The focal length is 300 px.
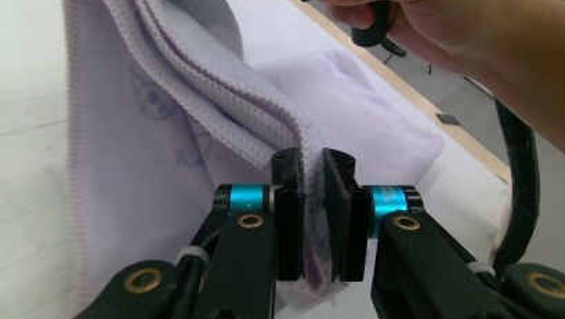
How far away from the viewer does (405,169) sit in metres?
0.309

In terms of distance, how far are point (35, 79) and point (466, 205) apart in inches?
15.58

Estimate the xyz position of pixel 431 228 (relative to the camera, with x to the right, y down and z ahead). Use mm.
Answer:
(34, 16, 68)

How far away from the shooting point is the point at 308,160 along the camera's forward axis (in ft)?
0.315

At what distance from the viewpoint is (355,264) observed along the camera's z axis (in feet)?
0.262

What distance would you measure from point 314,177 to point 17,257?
14.7 cm

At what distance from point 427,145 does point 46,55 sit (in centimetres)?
37.9

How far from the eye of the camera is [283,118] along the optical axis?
100 mm

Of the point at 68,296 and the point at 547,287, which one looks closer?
the point at 547,287

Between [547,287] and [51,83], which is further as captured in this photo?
[51,83]

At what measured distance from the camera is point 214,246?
70 mm

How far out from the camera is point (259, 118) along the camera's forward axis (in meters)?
0.103

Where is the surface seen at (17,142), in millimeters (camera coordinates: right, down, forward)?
(-155, -10, 173)

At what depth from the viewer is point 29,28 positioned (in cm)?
23.5

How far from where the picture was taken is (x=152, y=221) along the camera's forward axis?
6.48 inches

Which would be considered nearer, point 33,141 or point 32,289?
point 32,289

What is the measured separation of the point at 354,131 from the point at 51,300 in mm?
271

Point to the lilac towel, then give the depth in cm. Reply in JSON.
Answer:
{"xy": [160, 166], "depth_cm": 16.8}
